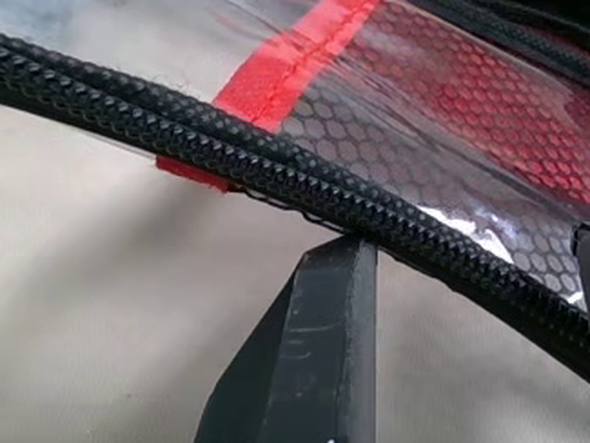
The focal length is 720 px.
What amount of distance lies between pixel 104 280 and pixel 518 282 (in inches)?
3.43

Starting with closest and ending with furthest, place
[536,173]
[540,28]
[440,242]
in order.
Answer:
[440,242] → [536,173] → [540,28]

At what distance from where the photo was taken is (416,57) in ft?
0.476

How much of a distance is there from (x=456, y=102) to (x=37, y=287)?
0.088 metres

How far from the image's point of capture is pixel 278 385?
67 mm

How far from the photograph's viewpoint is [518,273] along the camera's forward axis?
9.2cm

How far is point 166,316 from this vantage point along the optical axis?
0.468 ft

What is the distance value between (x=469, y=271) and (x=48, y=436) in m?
0.075

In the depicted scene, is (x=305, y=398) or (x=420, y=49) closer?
(x=305, y=398)

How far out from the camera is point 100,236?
0.157 m

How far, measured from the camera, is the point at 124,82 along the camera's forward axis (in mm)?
82

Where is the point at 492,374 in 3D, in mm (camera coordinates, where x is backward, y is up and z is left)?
(-133, -29, -37)

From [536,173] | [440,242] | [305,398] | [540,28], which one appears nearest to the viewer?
[305,398]

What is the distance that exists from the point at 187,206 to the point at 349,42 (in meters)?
0.053

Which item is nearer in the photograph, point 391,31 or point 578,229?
point 578,229

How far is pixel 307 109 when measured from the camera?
0.378 ft

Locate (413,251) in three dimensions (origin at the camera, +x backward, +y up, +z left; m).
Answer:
(-0.090, -0.004, -0.015)

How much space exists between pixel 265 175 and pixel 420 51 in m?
0.075

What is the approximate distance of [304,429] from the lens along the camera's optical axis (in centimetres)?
6.2

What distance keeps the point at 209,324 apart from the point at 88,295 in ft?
0.079

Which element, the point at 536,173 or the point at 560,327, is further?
the point at 536,173

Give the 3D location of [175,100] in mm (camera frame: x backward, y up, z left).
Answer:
(-83, 14, 13)

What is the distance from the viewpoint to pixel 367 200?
0.088 meters
